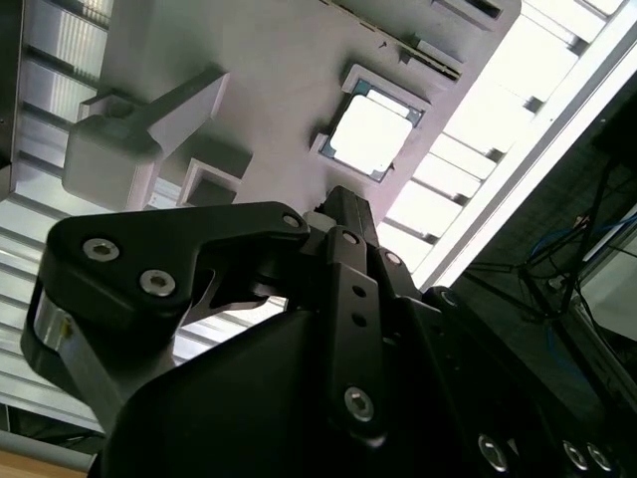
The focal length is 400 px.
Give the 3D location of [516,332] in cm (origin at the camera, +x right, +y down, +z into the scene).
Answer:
(74.5, 36.1, 146.8)

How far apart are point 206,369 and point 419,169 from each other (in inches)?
9.83

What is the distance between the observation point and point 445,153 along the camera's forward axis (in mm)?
280

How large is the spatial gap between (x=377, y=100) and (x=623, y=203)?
1289 millimetres

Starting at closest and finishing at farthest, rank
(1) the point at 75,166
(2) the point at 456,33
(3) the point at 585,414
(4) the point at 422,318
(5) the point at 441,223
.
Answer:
(4) the point at 422,318, (1) the point at 75,166, (2) the point at 456,33, (5) the point at 441,223, (3) the point at 585,414

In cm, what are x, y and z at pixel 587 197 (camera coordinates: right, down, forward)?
(82.4, -11.6, 118.8)

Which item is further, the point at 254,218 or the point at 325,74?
the point at 325,74

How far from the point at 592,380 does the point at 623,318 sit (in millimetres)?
559

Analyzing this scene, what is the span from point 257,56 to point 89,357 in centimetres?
22.0

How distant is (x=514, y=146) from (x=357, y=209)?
178 millimetres

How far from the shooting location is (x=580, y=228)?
1.129 metres

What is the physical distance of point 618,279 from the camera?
1.174 m

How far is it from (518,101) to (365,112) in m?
0.105

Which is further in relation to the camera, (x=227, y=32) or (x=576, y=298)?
(x=576, y=298)

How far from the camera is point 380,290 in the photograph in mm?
116

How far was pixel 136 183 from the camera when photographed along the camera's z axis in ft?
0.463

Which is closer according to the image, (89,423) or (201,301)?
(201,301)

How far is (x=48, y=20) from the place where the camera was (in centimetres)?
24.4

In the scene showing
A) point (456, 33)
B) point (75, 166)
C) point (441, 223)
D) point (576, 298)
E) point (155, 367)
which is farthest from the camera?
point (576, 298)

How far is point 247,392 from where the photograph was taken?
6.6 centimetres

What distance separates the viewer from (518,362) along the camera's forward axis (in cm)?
10.5

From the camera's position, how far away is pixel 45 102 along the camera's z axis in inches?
10.66

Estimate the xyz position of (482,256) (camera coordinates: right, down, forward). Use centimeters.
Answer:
(54.8, 6.8, 130.6)
